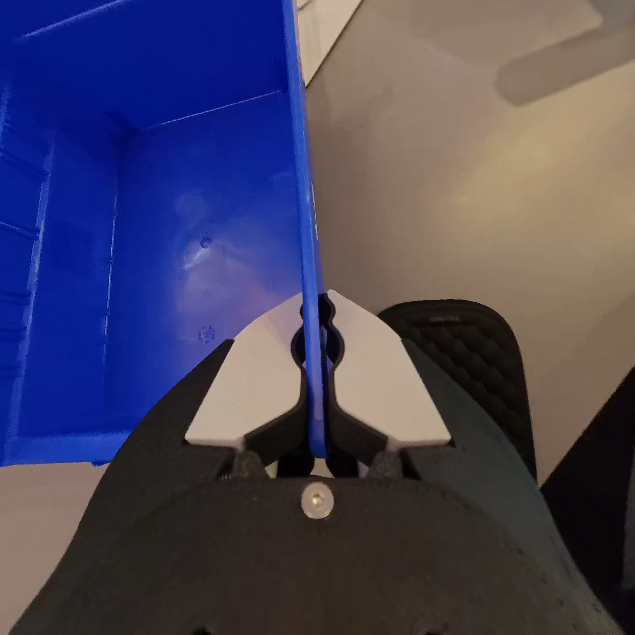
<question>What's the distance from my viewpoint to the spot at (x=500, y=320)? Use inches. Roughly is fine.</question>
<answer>Approximately 8 in.</answer>
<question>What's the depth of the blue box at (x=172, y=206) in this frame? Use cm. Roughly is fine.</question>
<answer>The blue box at (x=172, y=206) sits about 22 cm away.</answer>
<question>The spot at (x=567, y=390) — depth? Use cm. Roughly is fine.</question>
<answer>Close to 22 cm.</answer>
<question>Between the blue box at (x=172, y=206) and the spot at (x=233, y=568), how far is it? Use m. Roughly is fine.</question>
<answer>My estimate is 0.25 m.</answer>
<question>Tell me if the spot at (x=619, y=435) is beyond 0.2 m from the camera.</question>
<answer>yes</answer>
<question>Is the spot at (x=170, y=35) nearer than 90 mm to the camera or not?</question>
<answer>no</answer>
